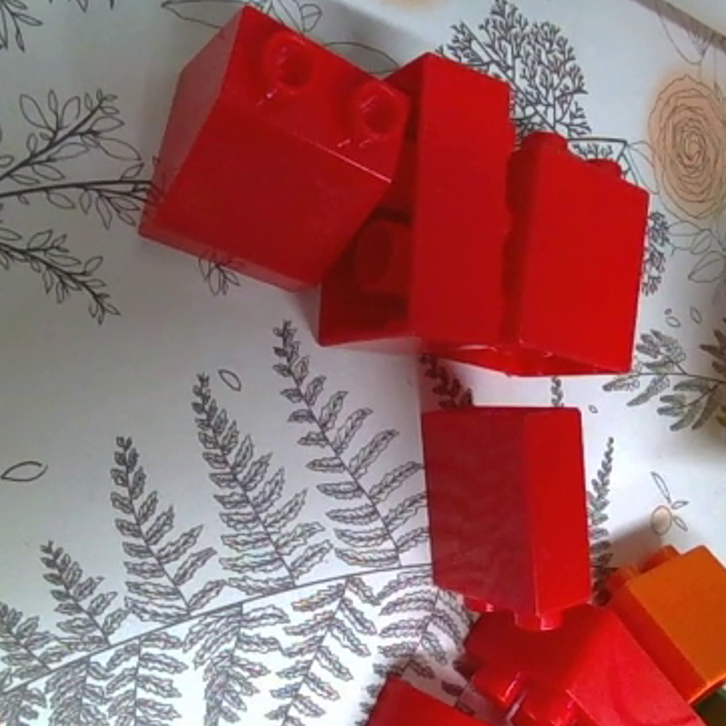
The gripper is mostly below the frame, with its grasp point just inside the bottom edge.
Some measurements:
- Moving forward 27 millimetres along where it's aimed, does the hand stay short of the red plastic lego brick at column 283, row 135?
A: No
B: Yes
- B
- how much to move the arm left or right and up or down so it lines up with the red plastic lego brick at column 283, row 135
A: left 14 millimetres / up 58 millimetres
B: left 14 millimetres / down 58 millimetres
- A
